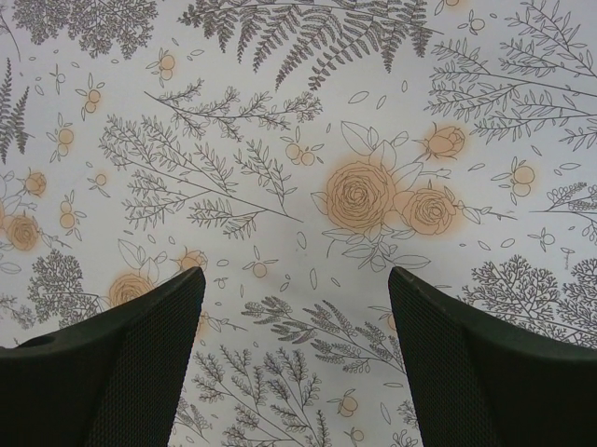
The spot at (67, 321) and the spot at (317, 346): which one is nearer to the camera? the spot at (317, 346)
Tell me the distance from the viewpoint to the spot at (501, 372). 0.07 metres
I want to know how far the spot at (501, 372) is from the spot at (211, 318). 0.20 metres
